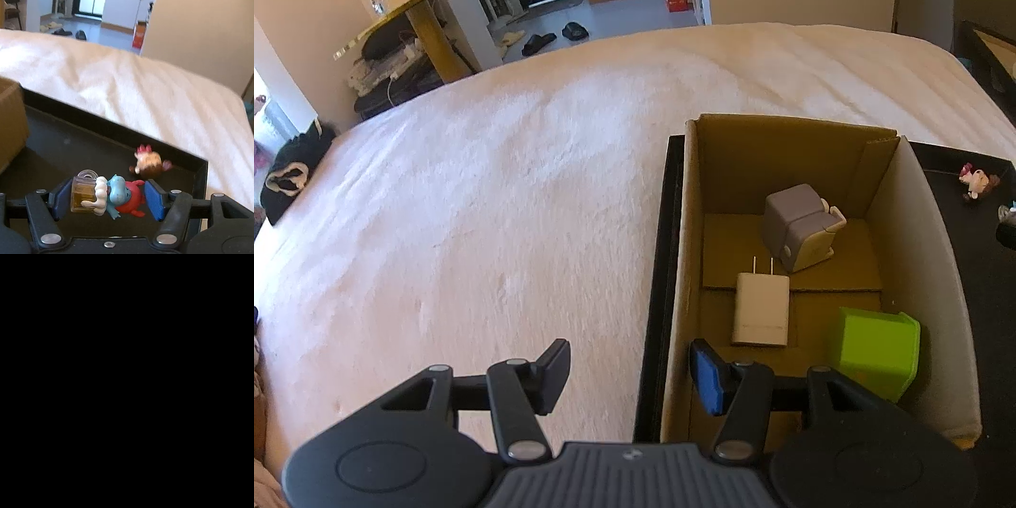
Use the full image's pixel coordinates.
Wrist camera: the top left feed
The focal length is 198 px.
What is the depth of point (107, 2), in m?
2.324
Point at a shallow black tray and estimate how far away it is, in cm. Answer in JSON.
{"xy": [77, 145], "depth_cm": 27.4}
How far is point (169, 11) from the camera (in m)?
1.204
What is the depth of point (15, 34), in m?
0.643
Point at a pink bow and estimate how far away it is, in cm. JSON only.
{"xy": [147, 162], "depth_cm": 23.7}
